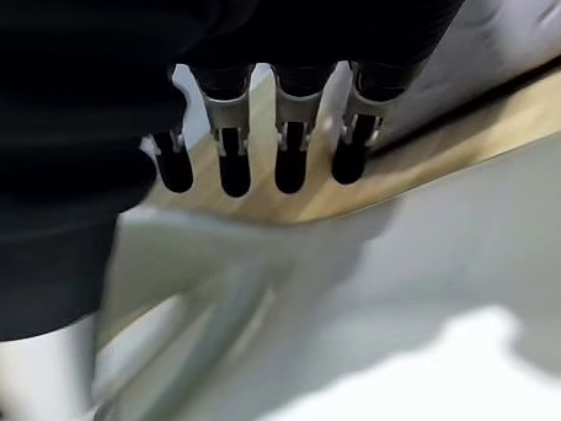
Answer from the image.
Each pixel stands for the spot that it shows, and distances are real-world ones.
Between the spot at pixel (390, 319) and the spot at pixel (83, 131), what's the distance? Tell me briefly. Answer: My estimate is 9.7cm.
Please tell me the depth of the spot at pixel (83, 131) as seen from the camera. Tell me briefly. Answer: 5.1cm or so.
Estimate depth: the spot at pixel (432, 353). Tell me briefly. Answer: I'd say 9.9cm.
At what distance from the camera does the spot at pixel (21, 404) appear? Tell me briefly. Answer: 7.4cm or so.
